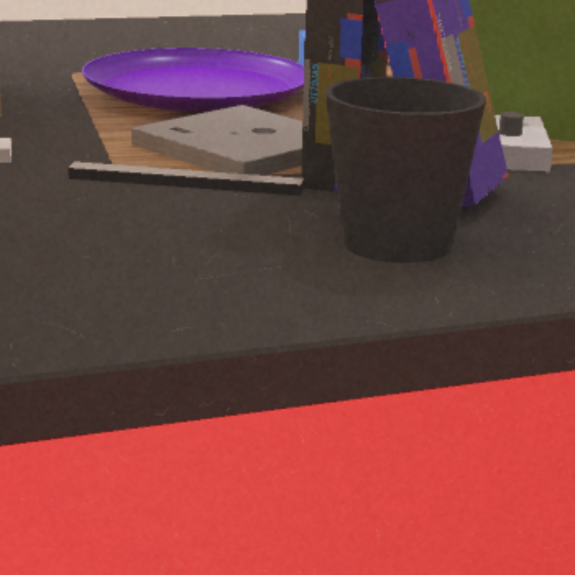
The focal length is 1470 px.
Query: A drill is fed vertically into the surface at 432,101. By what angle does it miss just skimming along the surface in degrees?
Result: 9
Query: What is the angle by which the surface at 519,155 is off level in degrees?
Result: 88
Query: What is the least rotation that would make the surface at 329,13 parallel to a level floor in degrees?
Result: 90
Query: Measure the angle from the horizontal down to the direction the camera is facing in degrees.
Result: 21
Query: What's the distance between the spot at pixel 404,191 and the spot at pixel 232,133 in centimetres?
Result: 21.9
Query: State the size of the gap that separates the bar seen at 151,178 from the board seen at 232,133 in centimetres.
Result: 0.7
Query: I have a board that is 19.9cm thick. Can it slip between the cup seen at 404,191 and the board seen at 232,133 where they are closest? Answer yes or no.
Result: no
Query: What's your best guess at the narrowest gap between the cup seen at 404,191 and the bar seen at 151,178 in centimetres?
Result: 6.3
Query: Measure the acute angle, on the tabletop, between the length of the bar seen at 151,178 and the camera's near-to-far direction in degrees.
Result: 82
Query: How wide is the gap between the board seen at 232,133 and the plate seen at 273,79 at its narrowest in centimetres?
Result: 0.6
